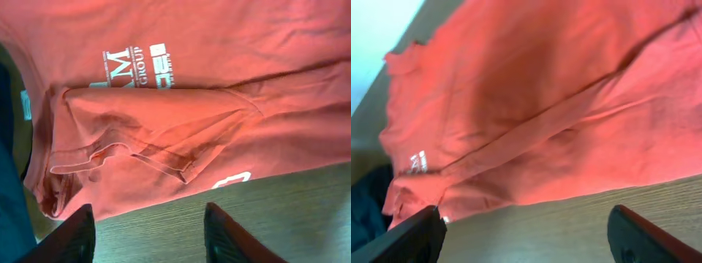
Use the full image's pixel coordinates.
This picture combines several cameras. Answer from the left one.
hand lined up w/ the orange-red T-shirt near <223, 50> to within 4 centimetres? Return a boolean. false
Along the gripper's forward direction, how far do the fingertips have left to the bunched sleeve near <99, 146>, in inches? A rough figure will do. ~5 inches
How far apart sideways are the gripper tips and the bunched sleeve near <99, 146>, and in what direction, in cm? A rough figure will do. left: 5 centimetres
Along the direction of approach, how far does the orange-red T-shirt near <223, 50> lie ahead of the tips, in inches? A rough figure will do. ~7 inches
